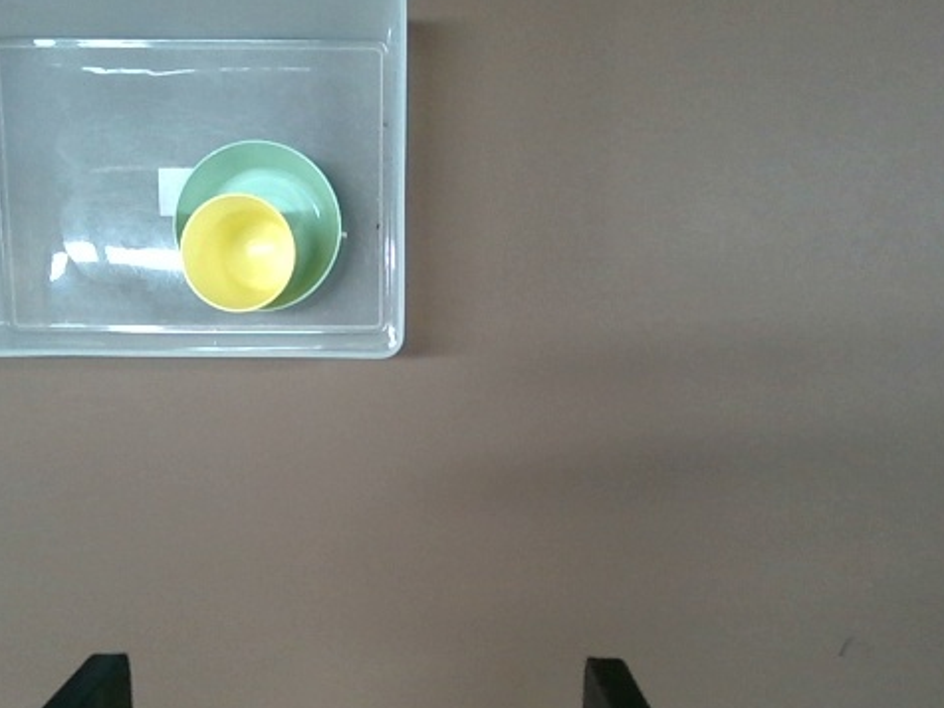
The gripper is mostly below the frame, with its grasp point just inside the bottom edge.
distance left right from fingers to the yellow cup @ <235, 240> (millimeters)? left 107 millimeters
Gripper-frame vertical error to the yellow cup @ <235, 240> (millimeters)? up 147 millimeters
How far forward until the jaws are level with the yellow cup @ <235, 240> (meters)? 0.370 meters
